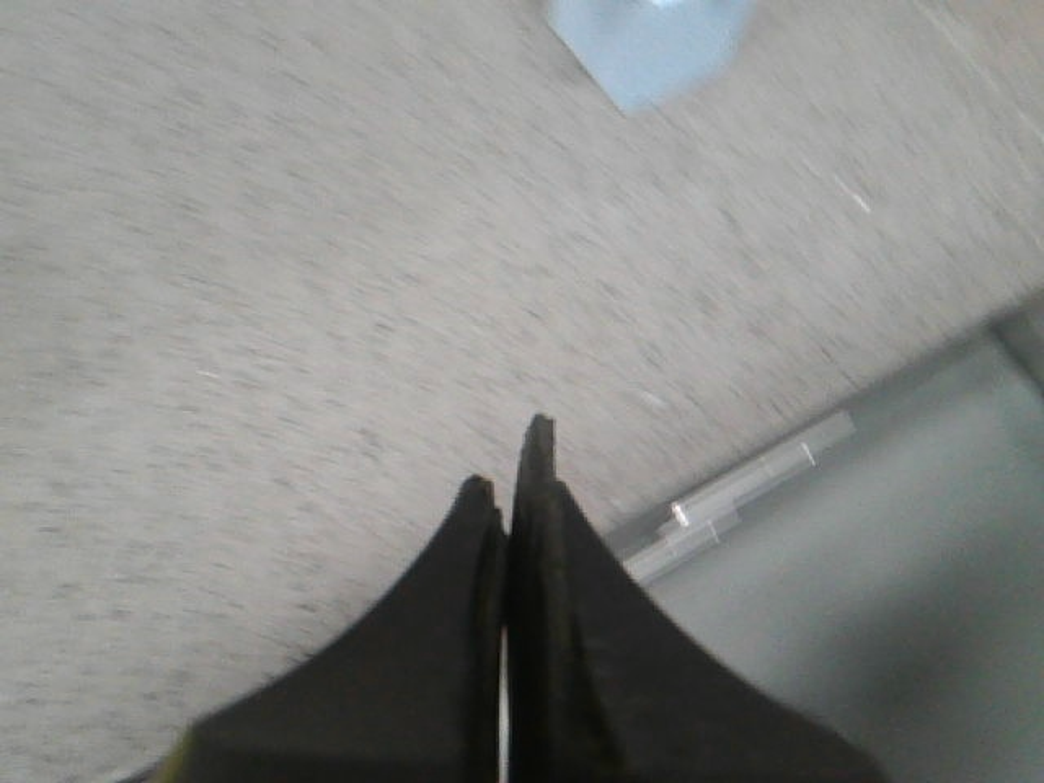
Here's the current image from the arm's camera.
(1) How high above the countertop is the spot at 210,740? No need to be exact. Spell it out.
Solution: two hundred nine millimetres
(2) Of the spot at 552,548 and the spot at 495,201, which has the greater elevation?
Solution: the spot at 552,548
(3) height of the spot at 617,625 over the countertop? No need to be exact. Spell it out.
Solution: one hundred ninety-two millimetres
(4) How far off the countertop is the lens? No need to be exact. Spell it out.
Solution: two hundred sixty-nine millimetres
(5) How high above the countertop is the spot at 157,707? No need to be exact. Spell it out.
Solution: zero millimetres
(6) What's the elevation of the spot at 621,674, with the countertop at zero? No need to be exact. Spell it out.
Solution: one hundred ninety-nine millimetres
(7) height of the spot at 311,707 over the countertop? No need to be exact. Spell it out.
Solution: two hundred three millimetres
